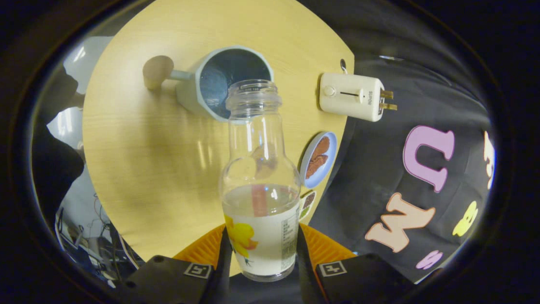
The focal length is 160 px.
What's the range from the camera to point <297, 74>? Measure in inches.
13.5 inches
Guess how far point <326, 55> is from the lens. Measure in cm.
39.0 centimetres
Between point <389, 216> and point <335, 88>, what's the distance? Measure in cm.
74.5 centimetres
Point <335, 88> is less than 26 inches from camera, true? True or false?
true
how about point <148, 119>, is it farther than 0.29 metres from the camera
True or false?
false
